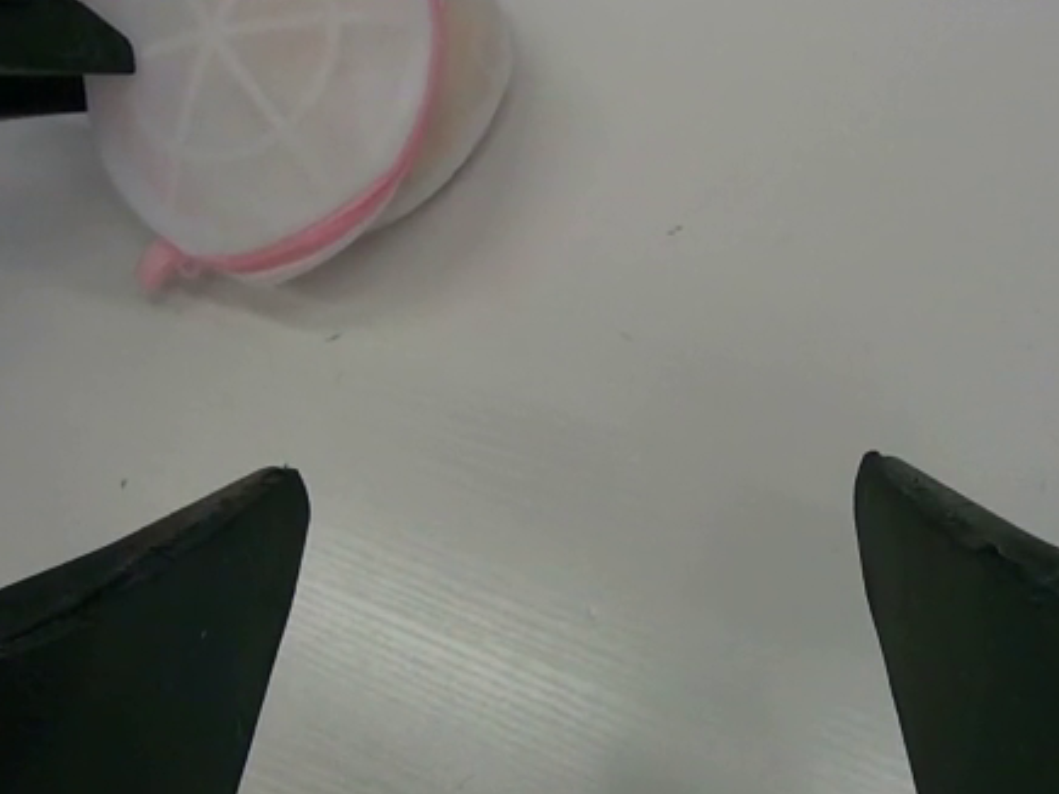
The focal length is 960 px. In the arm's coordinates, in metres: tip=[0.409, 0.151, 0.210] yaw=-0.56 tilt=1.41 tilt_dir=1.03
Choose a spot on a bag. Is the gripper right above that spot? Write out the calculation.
Bag: at (280, 71)
Spot straight below the gripper: (672, 707)
Offset right in the image ≈ -0.125 m
Offset up in the image ≈ 0.204 m
Image right, in the arm's axes = (cos(yaw), sin(yaw)) = (cos(-0.56), sin(-0.56)) = (0.847, -0.531)
Image up, in the arm's axes = (-sin(yaw), cos(yaw)) = (0.531, 0.847)
Move = offset right · image right + offset up · image up = -0.125 · (0.847, -0.531) + 0.204 · (0.531, 0.847) = (0.002, 0.239) m
New position = tip + move = (0.409, 0.151) + (0.002, 0.239) = (0.411, 0.390) m
Length of the move = √(0.002² + 0.239²) = 0.239 m
Lined up (within 0.02 m)? 0.239 ≥ 0.02, so no
